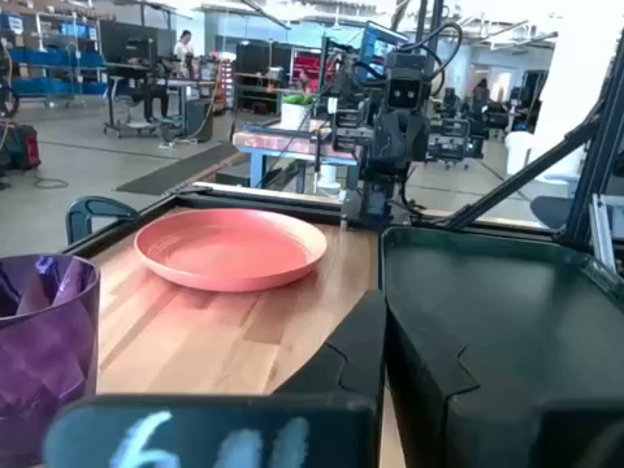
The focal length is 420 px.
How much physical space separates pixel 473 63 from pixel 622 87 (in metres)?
4.682

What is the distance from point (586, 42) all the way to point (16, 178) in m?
5.335

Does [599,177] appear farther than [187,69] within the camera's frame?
No

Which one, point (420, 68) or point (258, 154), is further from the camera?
point (258, 154)

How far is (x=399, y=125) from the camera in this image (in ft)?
1.943

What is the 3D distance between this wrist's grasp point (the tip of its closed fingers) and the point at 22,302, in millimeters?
302

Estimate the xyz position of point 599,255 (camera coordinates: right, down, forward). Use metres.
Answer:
(0.469, 0.035, 0.644)

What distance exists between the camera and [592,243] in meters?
0.687

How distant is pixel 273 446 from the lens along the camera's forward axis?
36 mm

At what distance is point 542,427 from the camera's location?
3.6 cm

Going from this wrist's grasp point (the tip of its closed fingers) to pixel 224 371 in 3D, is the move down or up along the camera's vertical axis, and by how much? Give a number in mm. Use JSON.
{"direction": "down", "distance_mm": 101}

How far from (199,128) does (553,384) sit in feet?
17.758

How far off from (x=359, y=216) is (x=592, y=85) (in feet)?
13.877

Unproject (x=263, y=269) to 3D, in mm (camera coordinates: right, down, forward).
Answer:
(-65, 49, 578)

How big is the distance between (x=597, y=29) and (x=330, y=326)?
4673 mm

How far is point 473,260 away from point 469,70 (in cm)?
481.7

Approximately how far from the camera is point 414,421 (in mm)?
75

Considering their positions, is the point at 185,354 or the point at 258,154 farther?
the point at 258,154

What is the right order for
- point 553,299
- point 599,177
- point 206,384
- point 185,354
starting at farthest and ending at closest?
point 599,177, point 553,299, point 185,354, point 206,384

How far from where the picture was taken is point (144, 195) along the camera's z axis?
3.523 meters

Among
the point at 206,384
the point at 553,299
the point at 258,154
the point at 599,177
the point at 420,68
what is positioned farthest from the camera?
the point at 258,154

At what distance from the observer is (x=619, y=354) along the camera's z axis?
42.8cm

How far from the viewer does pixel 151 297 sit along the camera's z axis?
19.39 inches

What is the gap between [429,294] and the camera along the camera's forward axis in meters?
0.537

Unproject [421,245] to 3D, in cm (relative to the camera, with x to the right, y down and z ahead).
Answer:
(18.6, 1.9, 69.7)

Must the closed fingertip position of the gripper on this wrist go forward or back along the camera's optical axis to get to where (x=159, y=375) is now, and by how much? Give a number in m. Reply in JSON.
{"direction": "forward", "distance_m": 0.262}

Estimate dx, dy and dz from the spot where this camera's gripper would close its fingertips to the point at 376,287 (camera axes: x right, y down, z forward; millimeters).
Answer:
(65, 50, 435)
